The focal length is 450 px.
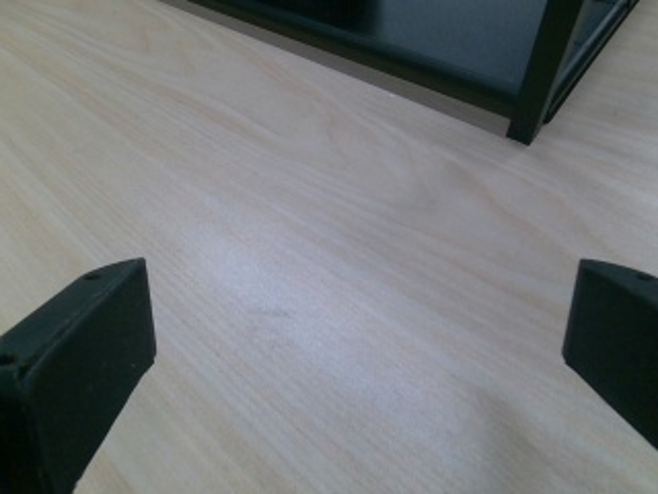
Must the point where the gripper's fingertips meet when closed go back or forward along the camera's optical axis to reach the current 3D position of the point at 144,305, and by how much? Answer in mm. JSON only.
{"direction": "back", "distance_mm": 24}

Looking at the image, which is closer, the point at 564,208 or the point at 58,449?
the point at 58,449

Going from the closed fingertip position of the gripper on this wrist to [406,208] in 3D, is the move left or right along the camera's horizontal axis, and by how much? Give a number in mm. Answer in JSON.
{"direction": "right", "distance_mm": 22}

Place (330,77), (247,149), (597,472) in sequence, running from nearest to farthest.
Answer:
(597,472)
(247,149)
(330,77)

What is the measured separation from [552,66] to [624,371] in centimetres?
11.2

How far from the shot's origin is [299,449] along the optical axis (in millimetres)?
120

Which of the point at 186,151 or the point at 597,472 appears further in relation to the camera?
the point at 186,151

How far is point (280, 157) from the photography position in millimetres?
185

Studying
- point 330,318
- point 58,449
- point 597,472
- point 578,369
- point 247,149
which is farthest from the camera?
point 247,149

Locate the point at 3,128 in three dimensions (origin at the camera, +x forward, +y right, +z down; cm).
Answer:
(21.1, -15.8, -5.7)

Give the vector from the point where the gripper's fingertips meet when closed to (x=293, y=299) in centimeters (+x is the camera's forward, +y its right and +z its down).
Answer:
(3.4, -1.8, 1.1)

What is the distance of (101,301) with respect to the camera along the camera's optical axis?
0.073 m

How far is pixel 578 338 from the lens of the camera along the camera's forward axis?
0.297ft

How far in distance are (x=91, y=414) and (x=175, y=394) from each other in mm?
64

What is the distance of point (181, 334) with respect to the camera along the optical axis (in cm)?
14.2

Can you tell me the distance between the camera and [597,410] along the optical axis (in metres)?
0.121

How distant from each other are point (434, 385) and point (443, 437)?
0.014m

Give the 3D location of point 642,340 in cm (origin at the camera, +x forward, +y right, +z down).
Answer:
(7.6, 5.3, 1.6)

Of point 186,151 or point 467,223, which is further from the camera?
point 186,151

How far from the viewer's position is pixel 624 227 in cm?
15.4

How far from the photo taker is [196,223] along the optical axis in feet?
0.552

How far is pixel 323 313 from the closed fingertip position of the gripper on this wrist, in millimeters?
34

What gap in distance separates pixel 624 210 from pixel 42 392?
0.176m

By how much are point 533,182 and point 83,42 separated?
0.253 m

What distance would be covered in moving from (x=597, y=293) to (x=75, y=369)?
0.299 feet

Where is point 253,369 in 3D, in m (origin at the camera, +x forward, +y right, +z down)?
(0.134, -0.023, 0.037)

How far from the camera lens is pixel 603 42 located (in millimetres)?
211
